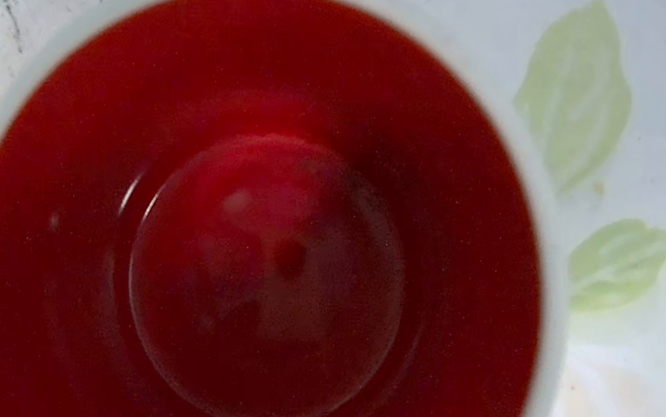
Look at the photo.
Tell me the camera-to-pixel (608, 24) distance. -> ~172 millimeters.
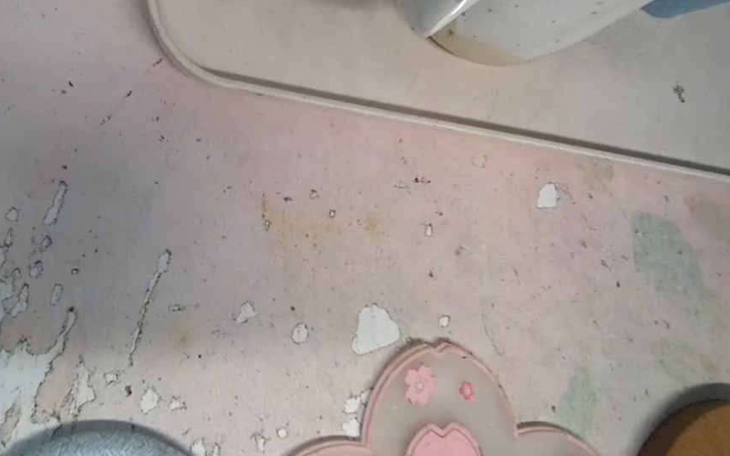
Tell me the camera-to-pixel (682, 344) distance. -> ~311 millimeters.
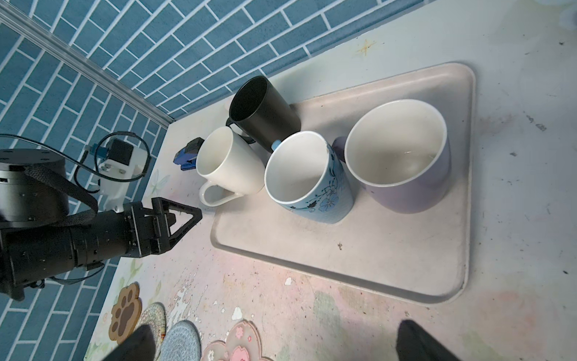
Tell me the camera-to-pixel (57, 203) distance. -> ~222 millimeters.
